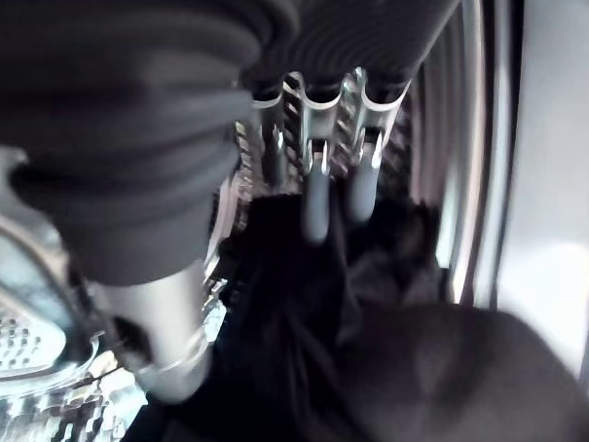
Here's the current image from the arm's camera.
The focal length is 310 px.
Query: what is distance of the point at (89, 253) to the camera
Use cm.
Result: 6 cm
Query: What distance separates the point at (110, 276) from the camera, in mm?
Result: 62 mm
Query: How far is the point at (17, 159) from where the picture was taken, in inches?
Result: 2 in
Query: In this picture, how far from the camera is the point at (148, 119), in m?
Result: 0.05 m
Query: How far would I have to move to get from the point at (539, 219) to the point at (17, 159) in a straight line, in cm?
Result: 26 cm
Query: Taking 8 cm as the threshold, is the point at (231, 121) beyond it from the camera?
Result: No
